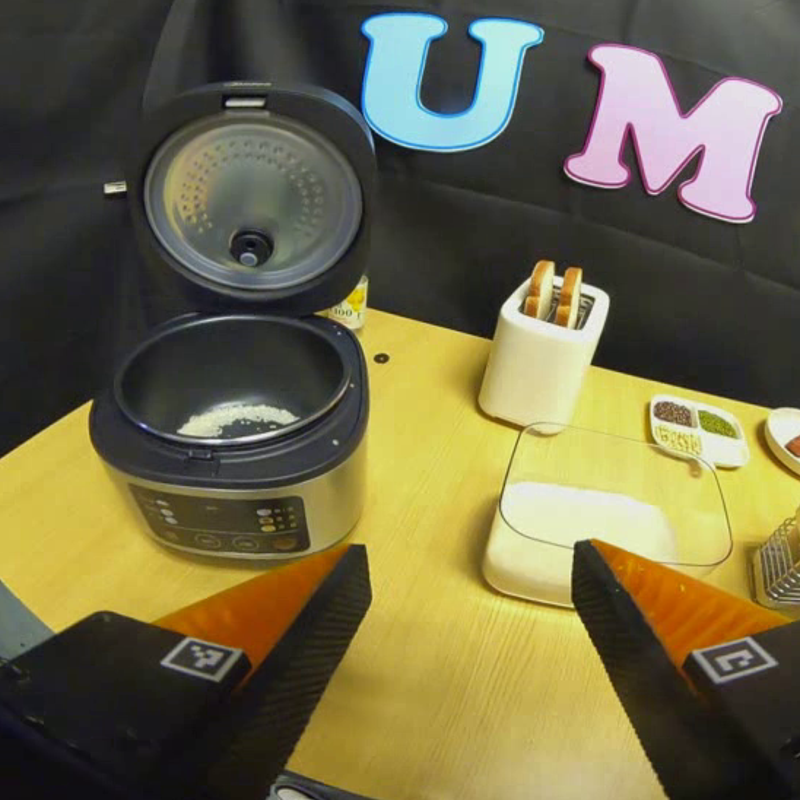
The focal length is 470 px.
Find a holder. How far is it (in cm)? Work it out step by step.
Position in the image: (539, 349)
Endpoints: (493, 340), (590, 364)
Size in pixels = √((590 - 493)² + (364 - 340)²) = 100 px
Physical size ≈ 11.6 cm
Depth = focal length × physical size / size in pixels = 470 × 11.6 / 100 = 54.5 cm
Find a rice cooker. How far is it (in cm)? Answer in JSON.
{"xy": [227, 419], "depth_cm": 42.5}
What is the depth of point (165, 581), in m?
0.284
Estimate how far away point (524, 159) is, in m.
0.712
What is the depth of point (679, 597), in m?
0.095
